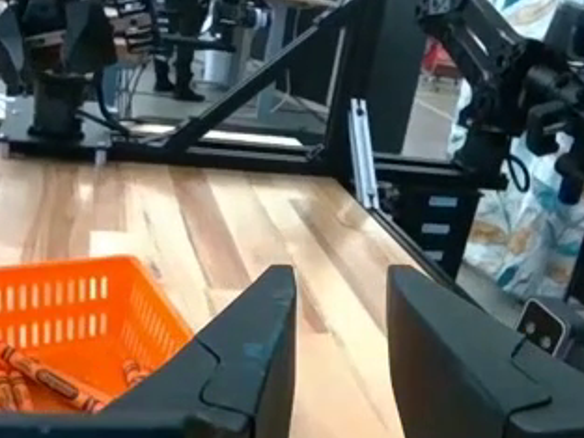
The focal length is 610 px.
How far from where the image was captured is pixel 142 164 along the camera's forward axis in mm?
748

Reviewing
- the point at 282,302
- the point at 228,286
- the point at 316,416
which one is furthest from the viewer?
the point at 228,286

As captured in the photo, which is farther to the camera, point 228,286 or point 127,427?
point 228,286

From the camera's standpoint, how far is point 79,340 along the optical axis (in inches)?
15.39

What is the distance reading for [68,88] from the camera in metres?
0.69

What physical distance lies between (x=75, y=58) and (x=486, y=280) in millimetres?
2417

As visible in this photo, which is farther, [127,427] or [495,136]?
[495,136]

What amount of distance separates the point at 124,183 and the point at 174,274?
0.21m

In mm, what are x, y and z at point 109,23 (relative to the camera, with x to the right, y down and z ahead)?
(-160, -171, 519)

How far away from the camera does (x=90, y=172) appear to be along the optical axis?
0.69m

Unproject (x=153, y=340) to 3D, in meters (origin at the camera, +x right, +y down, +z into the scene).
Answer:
(-0.082, 0.072, 0.362)

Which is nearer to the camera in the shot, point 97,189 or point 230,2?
point 97,189

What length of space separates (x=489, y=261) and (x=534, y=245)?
264mm

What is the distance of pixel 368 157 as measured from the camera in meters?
0.77

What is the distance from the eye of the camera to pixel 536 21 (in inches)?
92.60

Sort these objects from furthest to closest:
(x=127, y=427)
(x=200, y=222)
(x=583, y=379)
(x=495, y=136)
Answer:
(x=495, y=136) → (x=200, y=222) → (x=583, y=379) → (x=127, y=427)

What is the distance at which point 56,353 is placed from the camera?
0.38m

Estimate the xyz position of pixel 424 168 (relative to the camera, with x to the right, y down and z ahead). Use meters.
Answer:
(0.192, -0.074, 0.876)

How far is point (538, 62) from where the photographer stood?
81.4 centimetres

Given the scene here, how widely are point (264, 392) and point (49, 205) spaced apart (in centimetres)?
57.7

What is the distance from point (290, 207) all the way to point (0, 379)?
0.41 meters

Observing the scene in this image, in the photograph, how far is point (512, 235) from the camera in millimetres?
2530

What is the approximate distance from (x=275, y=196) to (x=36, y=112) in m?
0.30
